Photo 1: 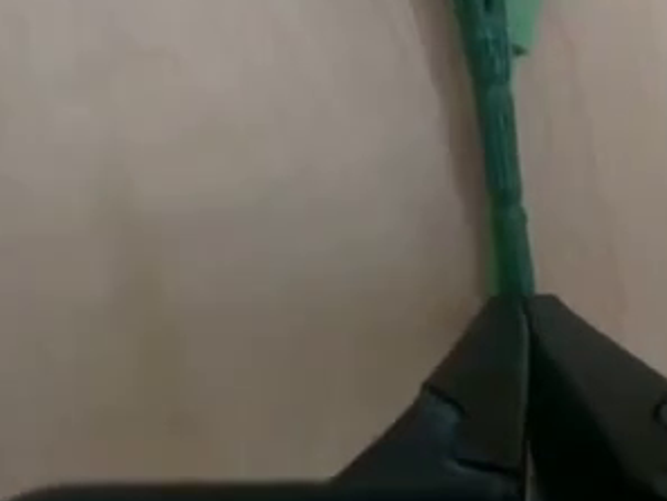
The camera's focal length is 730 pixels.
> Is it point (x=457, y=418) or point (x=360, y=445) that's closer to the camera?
point (x=457, y=418)
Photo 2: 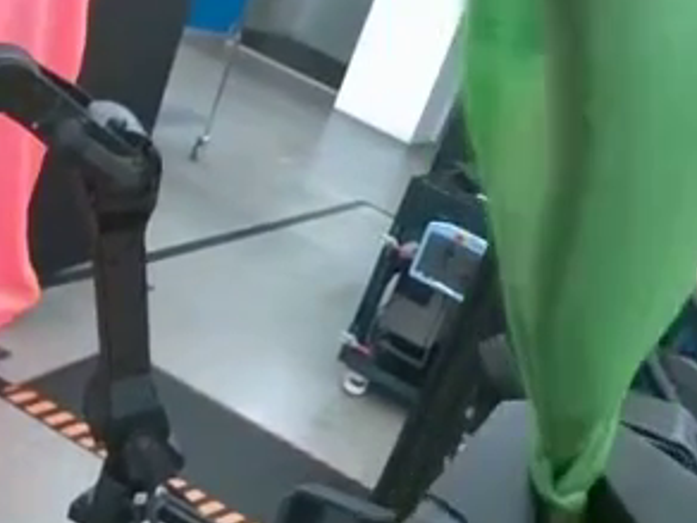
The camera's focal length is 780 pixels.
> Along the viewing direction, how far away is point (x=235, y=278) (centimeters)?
339.1 cm
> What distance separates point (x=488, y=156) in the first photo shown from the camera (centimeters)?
10.8 cm
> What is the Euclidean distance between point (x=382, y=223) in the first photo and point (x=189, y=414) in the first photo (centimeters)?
3.8 cm
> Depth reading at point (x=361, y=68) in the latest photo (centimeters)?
547.6 cm
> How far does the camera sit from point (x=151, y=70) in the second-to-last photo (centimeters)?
10.5 cm
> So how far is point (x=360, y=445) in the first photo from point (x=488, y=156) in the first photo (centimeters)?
4.8 cm
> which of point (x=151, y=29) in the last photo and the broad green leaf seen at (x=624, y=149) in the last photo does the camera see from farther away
point (x=151, y=29) in the last photo
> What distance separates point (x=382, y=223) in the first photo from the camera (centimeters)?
11.0 cm
